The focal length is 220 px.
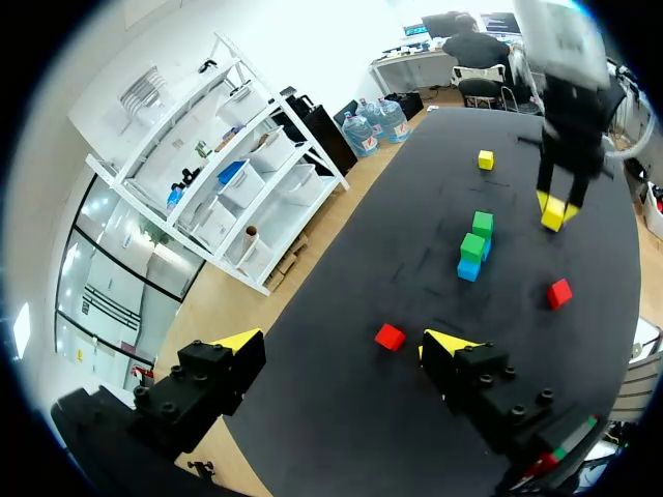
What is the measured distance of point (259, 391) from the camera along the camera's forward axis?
36.5 centimetres

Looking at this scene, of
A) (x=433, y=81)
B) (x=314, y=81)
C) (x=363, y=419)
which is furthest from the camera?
(x=433, y=81)

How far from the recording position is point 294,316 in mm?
433

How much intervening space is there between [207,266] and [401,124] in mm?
2741

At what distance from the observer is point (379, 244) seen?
42.4 centimetres

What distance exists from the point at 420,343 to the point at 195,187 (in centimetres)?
135.7

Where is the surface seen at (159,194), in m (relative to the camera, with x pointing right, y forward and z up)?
(-1.362, 1.157, 0.441)

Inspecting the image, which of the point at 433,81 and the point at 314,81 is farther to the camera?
the point at 433,81

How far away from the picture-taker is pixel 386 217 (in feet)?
1.481

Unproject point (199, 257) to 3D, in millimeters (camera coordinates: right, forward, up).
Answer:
(-1904, 2477, -54)

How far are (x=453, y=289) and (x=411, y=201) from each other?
217 millimetres

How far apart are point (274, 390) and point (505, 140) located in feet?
2.581

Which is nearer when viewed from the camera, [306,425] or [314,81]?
[306,425]

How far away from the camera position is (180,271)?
2.327m

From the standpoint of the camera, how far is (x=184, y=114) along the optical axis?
1.060 metres

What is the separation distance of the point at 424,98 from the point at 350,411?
2.605m

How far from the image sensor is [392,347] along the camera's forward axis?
28.4cm

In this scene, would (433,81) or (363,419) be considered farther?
(433,81)

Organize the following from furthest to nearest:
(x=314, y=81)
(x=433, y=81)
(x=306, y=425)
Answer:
(x=433, y=81)
(x=314, y=81)
(x=306, y=425)

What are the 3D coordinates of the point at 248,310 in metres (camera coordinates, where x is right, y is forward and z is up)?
(-0.755, 1.606, -0.459)

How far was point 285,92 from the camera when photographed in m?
1.390

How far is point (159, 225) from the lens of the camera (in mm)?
930

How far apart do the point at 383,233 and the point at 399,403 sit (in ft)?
1.030
